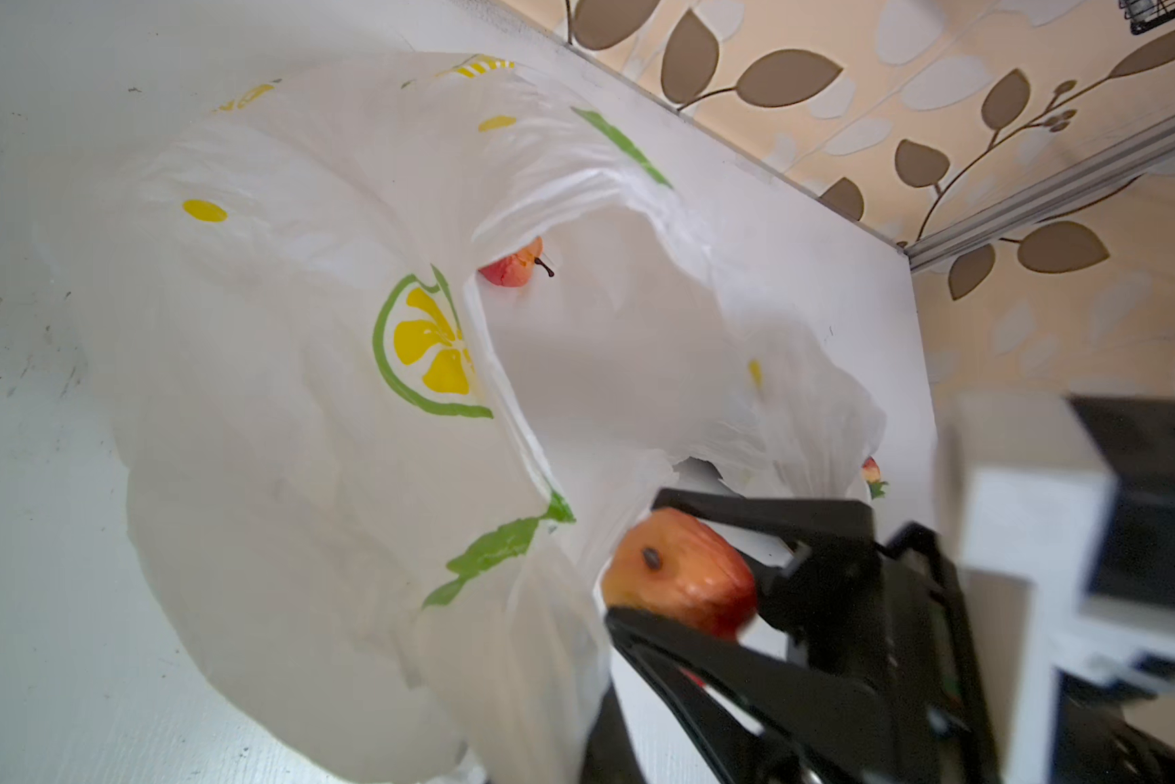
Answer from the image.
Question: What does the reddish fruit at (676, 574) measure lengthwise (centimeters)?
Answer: approximately 4.9 cm

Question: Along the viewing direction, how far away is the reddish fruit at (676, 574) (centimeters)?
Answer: approximately 15.5 cm

